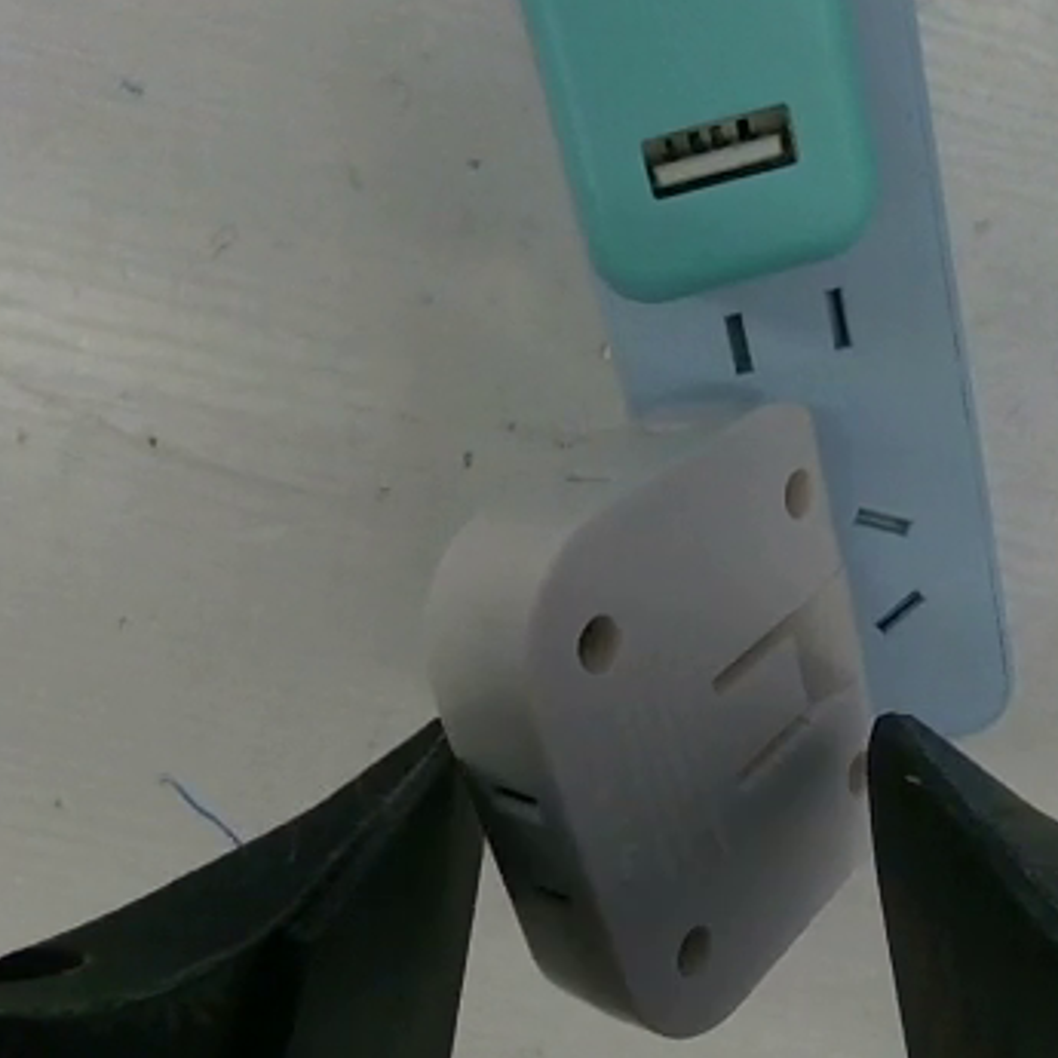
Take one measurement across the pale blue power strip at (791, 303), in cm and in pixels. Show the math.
Actual size ≈ 4.3 cm
Edge pixels: (609, 331), (952, 280)
Size in the image = sqrt((952 - 609)^2 + (331 - 280)^2) = 347 px
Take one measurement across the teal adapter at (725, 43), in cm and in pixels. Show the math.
Actual size ≈ 2.6 cm
Edge pixels: (545, 79), (852, 18)
Size in the image = sqrt((852 - 545)^2 + (79 - 18)^2) = 313 px
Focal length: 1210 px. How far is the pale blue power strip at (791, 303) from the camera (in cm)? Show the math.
Distance from the camera = focal length * actual size / size in the image = 1210 * 4.3 / 347 = 15.0 cm
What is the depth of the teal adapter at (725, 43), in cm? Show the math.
Distance from the camera = focal length * actual size / size in the image = 1210 * 2.6 / 313 = 10.1 cm
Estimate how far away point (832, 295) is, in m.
0.151
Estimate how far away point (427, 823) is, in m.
0.117
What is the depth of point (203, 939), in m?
0.080
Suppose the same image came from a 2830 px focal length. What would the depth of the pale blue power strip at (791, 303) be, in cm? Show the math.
Distance from the camera = focal length * actual size / size in the image = 2830 * 4.3 / 347 = 35.1 cm
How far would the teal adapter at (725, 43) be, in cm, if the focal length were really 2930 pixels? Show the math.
Distance from the camera = focal length * actual size / size in the image = 2930 * 2.6 / 313 = 24.3 cm
